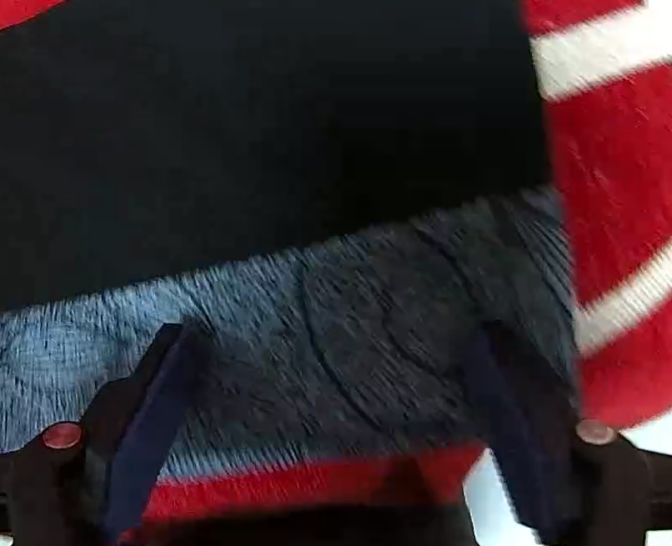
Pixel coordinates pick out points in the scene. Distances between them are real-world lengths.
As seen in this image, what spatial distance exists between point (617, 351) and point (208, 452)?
0.108 metres

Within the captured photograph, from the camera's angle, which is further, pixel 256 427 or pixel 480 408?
pixel 256 427

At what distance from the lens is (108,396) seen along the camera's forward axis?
0.091m

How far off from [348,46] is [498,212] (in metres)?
0.052

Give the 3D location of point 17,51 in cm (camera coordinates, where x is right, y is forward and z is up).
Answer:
(-10.2, 13.0, 6.7)

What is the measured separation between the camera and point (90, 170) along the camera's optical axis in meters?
0.124

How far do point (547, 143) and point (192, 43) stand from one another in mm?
92

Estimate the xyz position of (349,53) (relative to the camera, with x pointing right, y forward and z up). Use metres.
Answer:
(0.003, 0.112, 0.051)

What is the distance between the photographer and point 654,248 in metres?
0.111

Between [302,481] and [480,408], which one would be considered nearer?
[480,408]

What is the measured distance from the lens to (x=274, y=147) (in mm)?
117

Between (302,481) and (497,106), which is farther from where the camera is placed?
(302,481)

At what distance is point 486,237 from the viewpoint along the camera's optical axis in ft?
0.365

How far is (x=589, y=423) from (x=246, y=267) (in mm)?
81

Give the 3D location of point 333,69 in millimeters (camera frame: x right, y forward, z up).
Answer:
(0, 113, 47)

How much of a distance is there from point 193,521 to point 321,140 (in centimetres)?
12.1

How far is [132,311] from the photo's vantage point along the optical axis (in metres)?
0.123

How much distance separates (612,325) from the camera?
0.116 metres

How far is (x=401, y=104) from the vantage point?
11.1cm

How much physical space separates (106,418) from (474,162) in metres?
0.092

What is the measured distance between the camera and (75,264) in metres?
0.124
